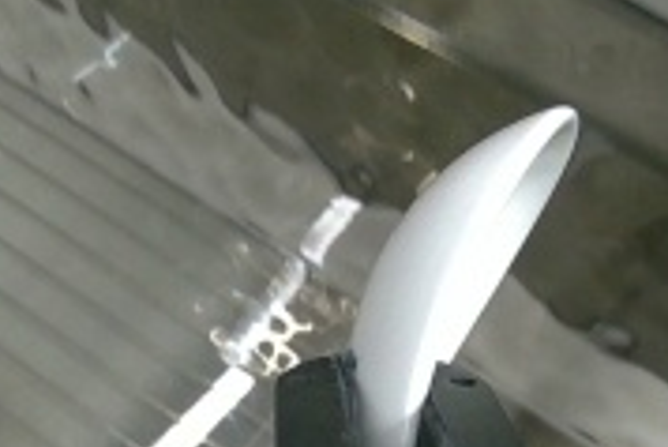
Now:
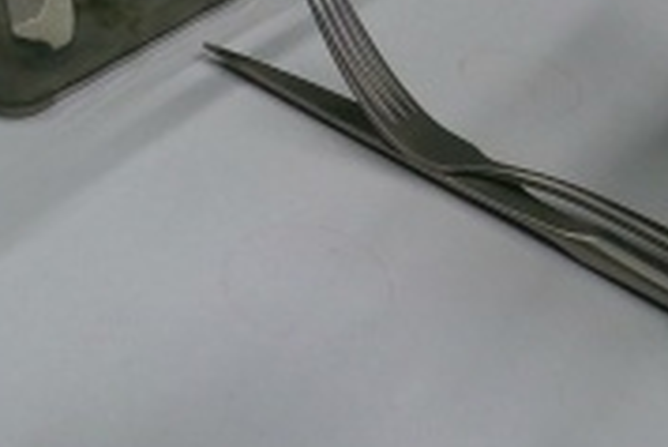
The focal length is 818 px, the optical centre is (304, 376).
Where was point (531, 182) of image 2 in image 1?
out of view
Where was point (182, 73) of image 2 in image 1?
out of view
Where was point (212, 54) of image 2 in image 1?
out of view
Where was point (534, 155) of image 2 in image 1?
out of view
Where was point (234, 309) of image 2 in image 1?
out of view
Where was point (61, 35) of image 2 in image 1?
out of view
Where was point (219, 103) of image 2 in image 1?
out of view
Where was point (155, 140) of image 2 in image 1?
out of view
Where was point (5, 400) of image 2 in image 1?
out of view
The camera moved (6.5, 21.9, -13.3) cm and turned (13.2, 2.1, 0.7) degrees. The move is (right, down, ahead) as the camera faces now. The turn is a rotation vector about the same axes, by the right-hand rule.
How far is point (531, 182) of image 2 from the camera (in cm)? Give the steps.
Match in image 1: out of view, so can't triangulate
Depth by eye ≈ 21.6 cm
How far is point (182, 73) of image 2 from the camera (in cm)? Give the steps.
Match in image 1: out of view, so can't triangulate
Depth by eye ≈ 24.0 cm
